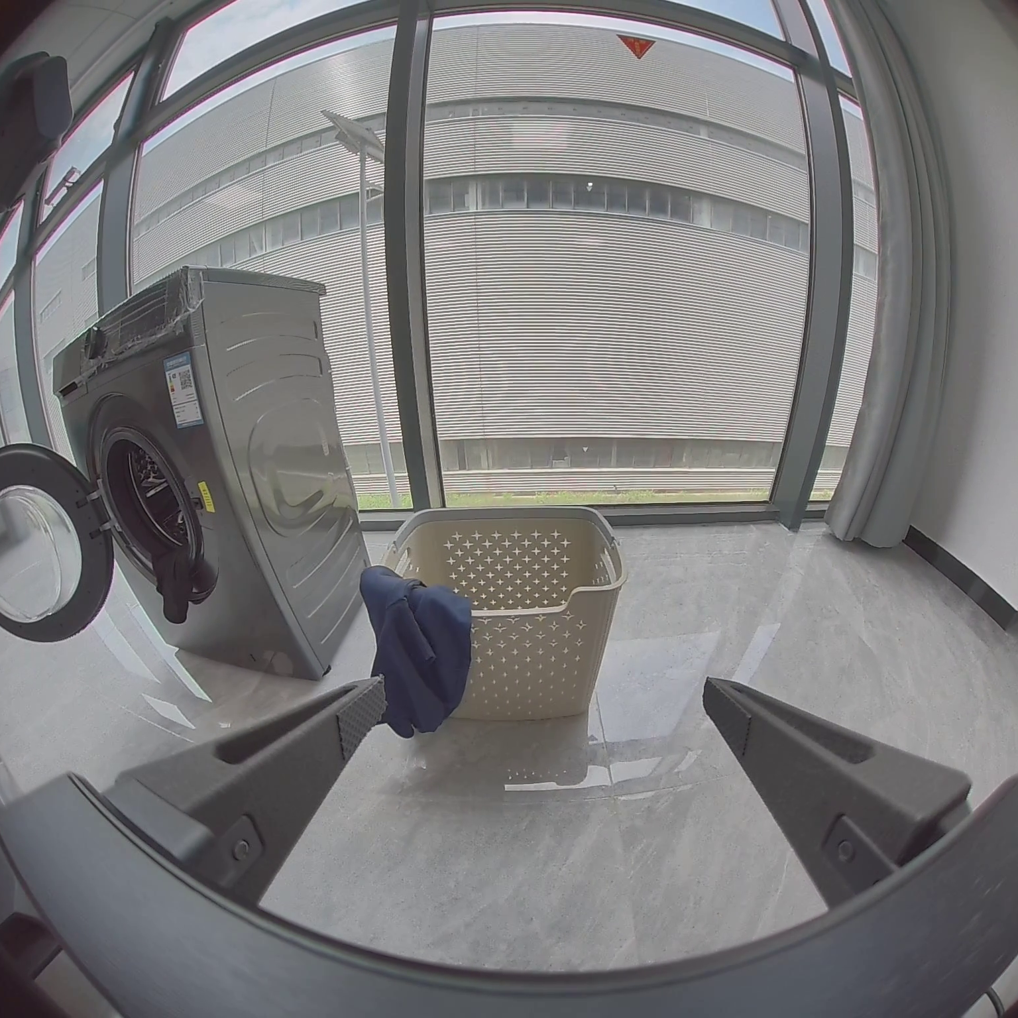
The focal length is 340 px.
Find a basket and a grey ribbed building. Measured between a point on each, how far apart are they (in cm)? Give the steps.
Basket: pixel (541, 578), depth: about 74.0 cm
Grey ribbed building: pixel (616, 207), depth: about 88.2 cm
Offset across the image: about 115.8 cm
Depth offset = 88.2 - 74.0 = 14.2 cm
Distance = sqrt(offset across the image^2 + depth offset^2) = sqrt(115.8^2 + 14.2^2) = 116.7 cm
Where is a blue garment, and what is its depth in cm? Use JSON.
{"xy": [421, 623], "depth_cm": 43.5}
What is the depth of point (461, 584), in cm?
74.9
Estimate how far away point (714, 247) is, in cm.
93.7
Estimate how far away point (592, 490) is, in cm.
136.1
